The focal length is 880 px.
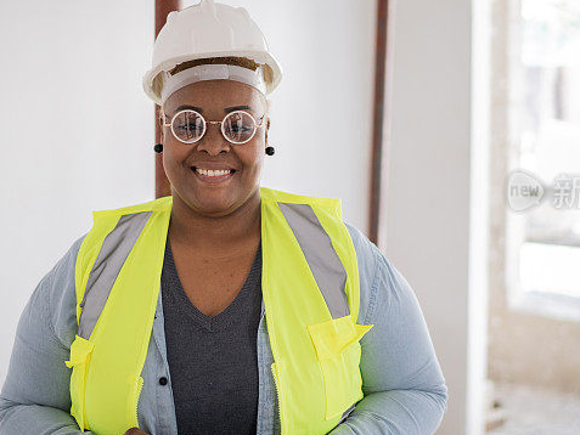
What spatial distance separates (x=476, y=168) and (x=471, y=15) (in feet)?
1.94

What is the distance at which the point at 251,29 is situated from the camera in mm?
1502

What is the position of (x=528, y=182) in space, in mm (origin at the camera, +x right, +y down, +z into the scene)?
(1051, -153, 3883)

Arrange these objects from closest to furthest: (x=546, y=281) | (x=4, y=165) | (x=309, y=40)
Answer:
(x=4, y=165)
(x=309, y=40)
(x=546, y=281)

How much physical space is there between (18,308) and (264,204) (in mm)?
799

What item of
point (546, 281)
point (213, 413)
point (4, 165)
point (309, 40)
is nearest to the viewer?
point (213, 413)

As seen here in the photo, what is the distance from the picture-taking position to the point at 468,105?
336cm

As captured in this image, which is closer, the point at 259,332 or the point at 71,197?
the point at 259,332

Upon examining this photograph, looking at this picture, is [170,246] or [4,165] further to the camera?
[4,165]

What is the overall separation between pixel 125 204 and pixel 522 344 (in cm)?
260

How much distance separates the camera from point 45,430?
1450 millimetres

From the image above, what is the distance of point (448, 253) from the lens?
138 inches

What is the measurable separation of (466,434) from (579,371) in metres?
0.91

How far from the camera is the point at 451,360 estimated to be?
3549 millimetres

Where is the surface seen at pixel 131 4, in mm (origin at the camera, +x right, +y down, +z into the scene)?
(-417, -563, 2307)

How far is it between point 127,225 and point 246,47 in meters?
0.37

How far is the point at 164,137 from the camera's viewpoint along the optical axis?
147cm

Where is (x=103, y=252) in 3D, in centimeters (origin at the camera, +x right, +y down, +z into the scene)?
(-32, 6, 150)

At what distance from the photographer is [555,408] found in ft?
13.3

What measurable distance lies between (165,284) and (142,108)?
40.6 inches

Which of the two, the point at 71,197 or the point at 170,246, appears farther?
the point at 71,197

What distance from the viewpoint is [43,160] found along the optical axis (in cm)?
209

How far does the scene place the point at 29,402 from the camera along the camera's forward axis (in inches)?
59.8
